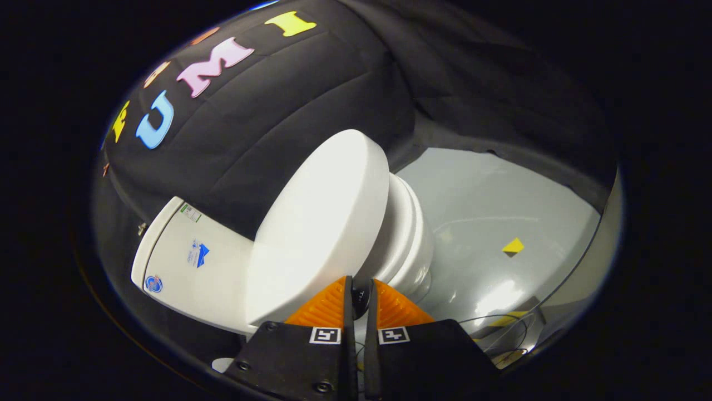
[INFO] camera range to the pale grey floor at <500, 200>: 464 mm.
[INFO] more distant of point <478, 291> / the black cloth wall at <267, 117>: The black cloth wall at <267, 117>.
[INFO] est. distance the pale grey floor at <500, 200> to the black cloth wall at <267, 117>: 928 mm.
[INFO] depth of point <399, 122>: 823 mm.
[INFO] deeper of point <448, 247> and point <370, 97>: Point <370, 97>.
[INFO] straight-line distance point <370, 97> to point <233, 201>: 857 mm.
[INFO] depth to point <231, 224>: 795 mm.
